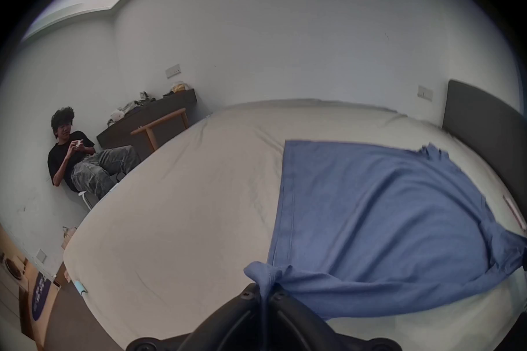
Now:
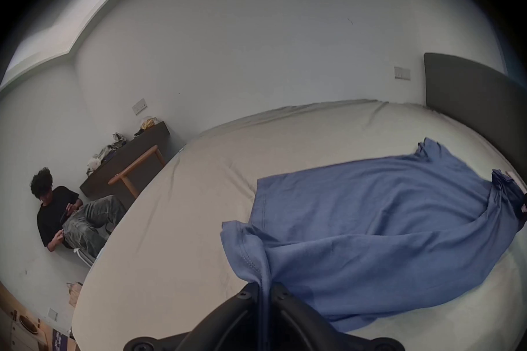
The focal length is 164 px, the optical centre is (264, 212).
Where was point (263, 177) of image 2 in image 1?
[290, 139]
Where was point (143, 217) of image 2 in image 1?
[169, 158]
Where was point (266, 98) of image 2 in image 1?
[295, 87]
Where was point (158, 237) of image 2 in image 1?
[186, 170]
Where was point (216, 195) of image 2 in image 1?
[248, 146]
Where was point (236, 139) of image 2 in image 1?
[264, 114]
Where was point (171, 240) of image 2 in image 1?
[201, 171]
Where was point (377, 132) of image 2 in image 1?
[390, 131]
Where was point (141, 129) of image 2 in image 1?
[171, 91]
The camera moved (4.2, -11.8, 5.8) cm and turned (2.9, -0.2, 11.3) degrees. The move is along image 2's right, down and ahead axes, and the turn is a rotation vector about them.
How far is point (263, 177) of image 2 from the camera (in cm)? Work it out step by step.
In image 1: (290, 139)
Lens distortion: too large to triangulate
Depth ≈ 42.5 cm
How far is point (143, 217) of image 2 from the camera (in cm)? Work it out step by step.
In image 1: (169, 158)
Lens distortion: too large to triangulate
Depth ≈ 46.8 cm
